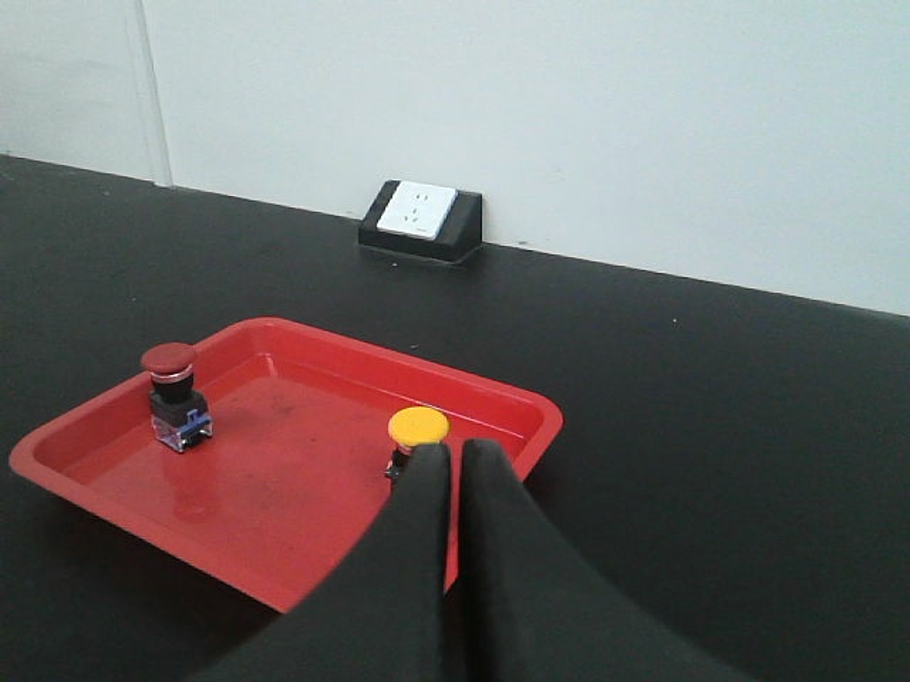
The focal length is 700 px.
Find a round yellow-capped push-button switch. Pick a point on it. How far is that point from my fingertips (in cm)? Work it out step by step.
Where the fingertips would meet: at (454, 493), depth ≈ 12.0 cm
Round yellow-capped push-button switch: at (418, 425), depth ≈ 44.7 cm
Ahead = object depth - fingertip depth = 44.7 - 12.0 = 32.7 cm
Right of the fingertips ≈ -2.2 cm
Down from the fingertips ≈ 3.9 cm
Distance = √(ahead² + right² + down²) = √(32.7² + (-2.2)² + 3.9²) = 33.0 cm
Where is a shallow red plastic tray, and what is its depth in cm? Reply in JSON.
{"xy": [270, 500], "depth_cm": 49.1}
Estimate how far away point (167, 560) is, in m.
0.446
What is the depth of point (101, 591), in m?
0.423
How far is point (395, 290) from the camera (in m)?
0.824
